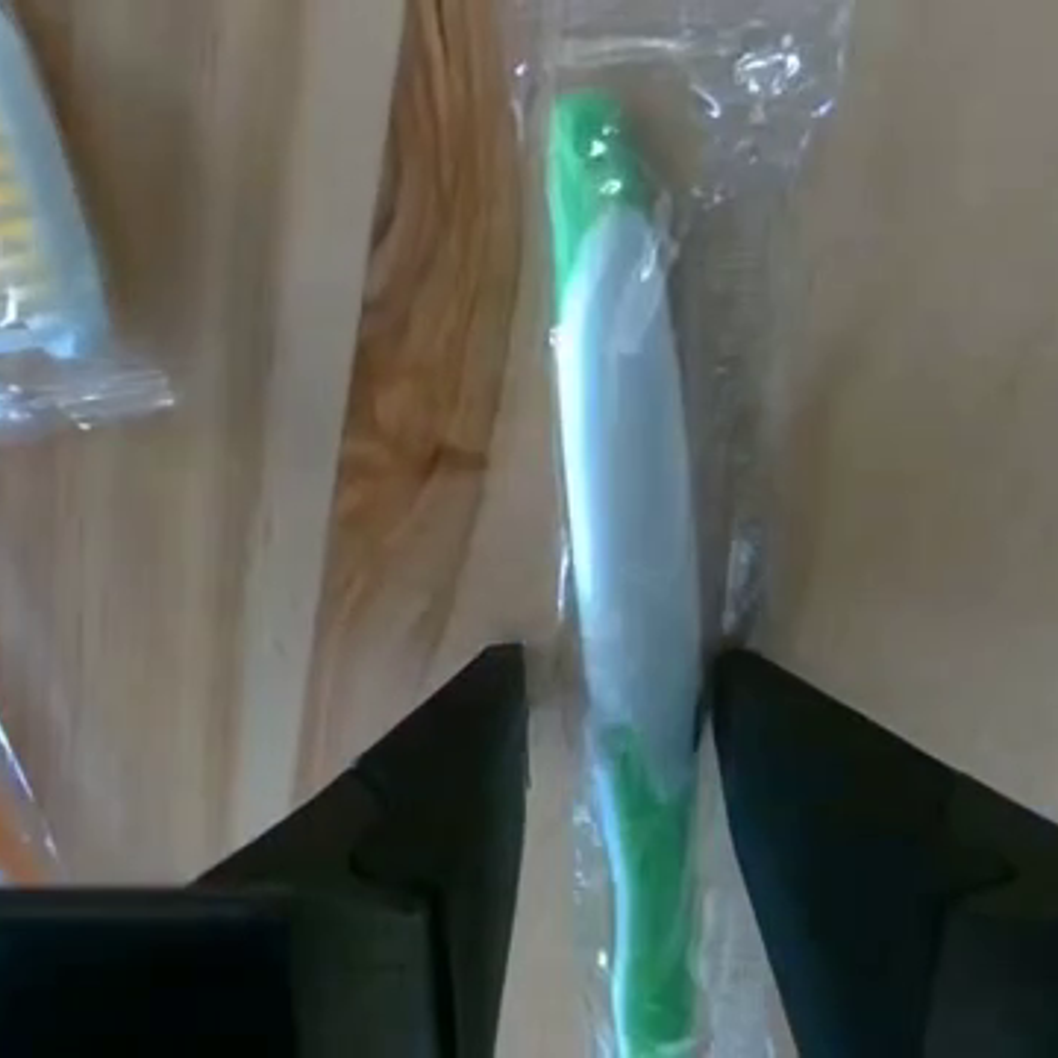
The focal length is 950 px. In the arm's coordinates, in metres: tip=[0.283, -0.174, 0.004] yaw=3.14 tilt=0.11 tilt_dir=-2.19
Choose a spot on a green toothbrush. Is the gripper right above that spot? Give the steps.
Green toothbrush: pixel (627, 615)
Spot straight below the gripper: (619, 701)
Gap right in the picture ≈ -0.001 m
Gap up in the picture ≈ 0.015 m
Picture right, in the arm's axes = (cos(yaw), sin(yaw)) = (cos(3.14), sin(3.14)) = (-1.000, 0.002)
Picture up, in the arm's axes = (-sin(yaw), cos(yaw)) = (-0.002, -1.000)
Move = gap right · picture right + gap up · picture up = -0.001 · (-1.000, 0.002) + 0.015 · (-0.002, -1.000) = (0.001, -0.015) m
Goal = tip + move = (0.283, -0.174) + (0.001, -0.015) = (0.284, -0.189) m
Length of the move = √(0.001² + (-0.015)²) = 0.015 m
Lined up (within 0.02 m)? 0.015 < 0.02, so yes
